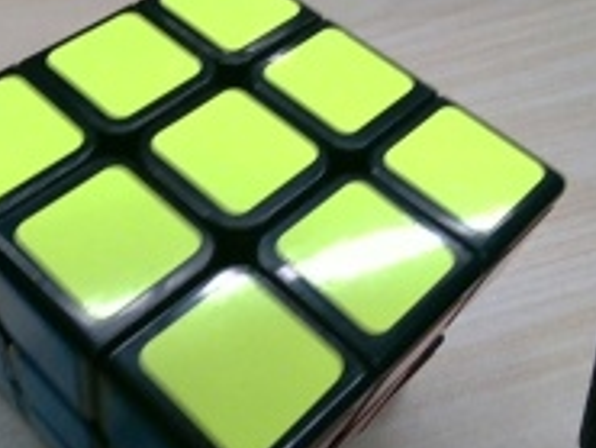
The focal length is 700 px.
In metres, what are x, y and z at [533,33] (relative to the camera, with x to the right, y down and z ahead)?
(0.062, -0.051, 0.207)

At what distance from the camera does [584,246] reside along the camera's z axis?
0.535 feet

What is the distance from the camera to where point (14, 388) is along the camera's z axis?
0.320 ft

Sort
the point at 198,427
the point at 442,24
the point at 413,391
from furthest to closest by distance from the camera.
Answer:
the point at 442,24, the point at 413,391, the point at 198,427

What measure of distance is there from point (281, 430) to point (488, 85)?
147mm

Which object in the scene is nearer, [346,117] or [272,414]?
[272,414]

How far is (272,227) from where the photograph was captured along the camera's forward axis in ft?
0.24

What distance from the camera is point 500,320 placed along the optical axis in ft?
0.48

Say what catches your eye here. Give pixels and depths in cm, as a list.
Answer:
- puzzle cube [223, 253]: 7.1 cm

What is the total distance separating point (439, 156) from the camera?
85mm

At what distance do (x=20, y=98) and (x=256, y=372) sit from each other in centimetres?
4.2

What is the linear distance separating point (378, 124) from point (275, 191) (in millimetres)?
17

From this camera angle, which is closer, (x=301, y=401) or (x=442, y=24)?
(x=301, y=401)

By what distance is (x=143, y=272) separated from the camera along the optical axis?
0.07 metres

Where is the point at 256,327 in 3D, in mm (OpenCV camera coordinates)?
(-4, 10, 66)

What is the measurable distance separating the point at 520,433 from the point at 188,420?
9.1 centimetres

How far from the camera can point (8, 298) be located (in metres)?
0.07

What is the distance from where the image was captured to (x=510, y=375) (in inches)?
5.51
